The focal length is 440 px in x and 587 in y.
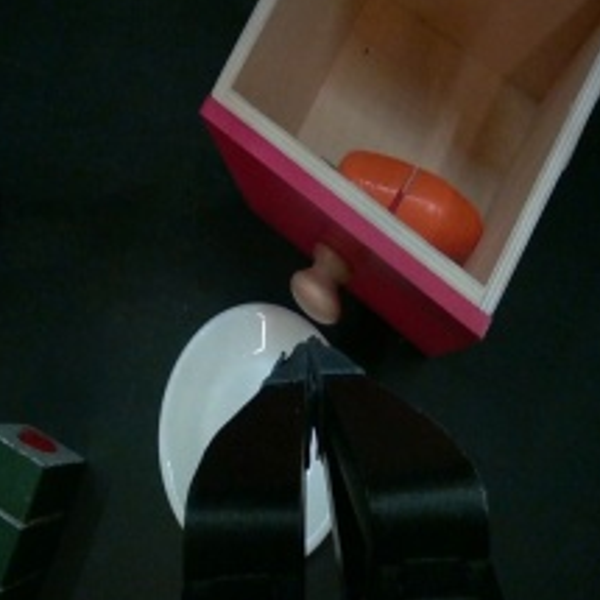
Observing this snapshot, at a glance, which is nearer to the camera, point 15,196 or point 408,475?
point 408,475

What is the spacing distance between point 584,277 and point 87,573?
29.4 cm

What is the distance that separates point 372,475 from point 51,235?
25.8 cm

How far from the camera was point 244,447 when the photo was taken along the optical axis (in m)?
0.086

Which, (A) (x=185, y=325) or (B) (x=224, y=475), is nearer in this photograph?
(B) (x=224, y=475)

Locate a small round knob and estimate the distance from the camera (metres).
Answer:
[319, 288], 0.186 metres

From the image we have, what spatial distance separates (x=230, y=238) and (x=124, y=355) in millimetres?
80

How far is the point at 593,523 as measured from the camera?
21.7 centimetres

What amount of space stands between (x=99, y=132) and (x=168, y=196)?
6.0cm

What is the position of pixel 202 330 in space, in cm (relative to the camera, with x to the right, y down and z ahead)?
(-5.4, 1.3, 24.1)

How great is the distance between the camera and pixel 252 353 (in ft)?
0.787

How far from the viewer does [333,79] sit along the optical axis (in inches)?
10.36

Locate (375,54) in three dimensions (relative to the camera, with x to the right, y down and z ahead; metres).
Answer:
(0.045, -0.110, 0.264)

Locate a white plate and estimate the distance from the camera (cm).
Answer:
(221, 403), 23.9 cm

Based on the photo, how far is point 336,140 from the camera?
0.256 meters

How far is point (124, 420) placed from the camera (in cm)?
24.4

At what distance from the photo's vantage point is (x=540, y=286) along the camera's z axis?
238 millimetres

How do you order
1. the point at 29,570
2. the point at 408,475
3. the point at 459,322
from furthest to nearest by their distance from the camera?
1. the point at 29,570
2. the point at 459,322
3. the point at 408,475

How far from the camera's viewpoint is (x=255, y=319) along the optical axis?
0.785ft
